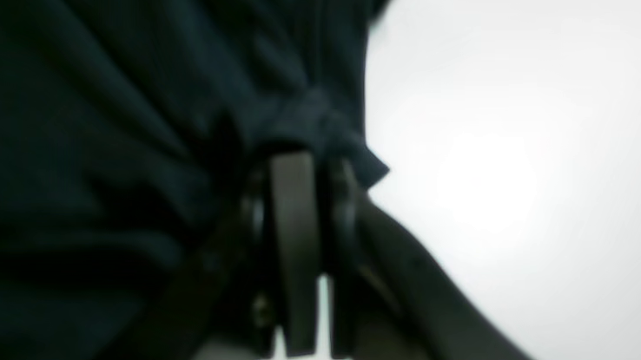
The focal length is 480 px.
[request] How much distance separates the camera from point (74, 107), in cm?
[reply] 16.8
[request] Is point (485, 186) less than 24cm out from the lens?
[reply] Yes.
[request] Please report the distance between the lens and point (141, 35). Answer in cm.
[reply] 17.6
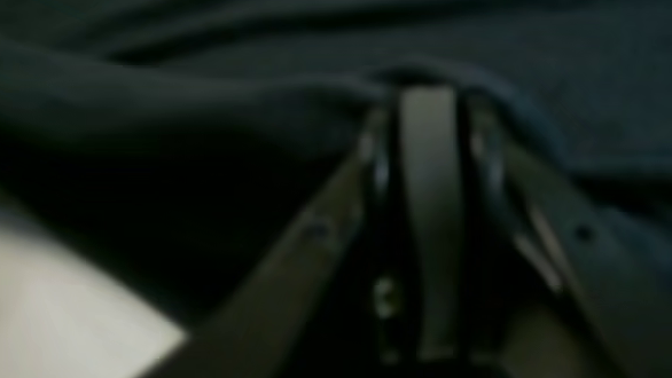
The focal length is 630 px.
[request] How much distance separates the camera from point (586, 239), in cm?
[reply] 7.5
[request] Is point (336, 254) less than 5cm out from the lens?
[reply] No.
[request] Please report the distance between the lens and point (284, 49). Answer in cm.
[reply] 28.1
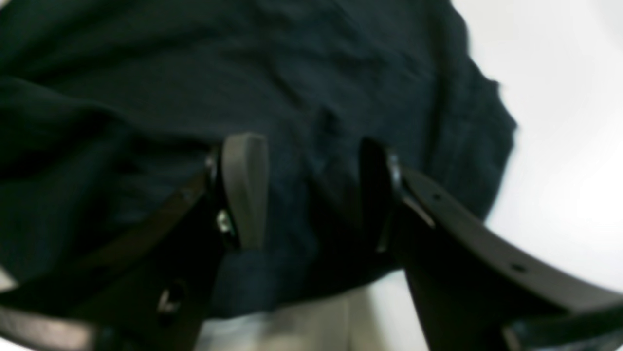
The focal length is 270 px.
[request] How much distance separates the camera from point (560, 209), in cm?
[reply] 10.9
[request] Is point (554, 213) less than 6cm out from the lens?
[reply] No.
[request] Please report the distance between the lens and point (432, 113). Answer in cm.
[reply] 11.8
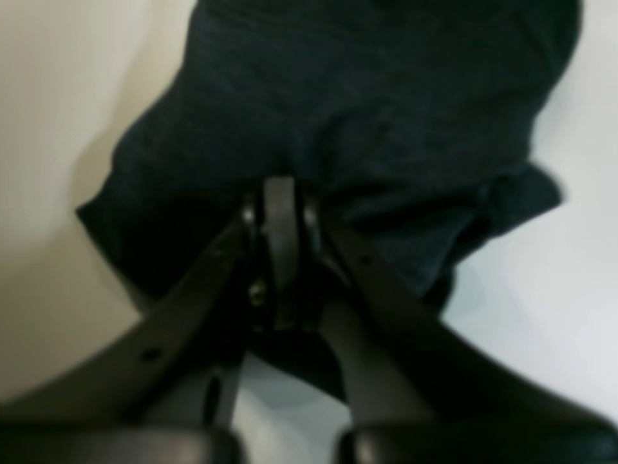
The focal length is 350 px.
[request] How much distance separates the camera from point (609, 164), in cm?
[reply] 16.3
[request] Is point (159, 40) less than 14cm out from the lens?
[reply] No.
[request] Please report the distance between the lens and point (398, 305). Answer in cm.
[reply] 7.0
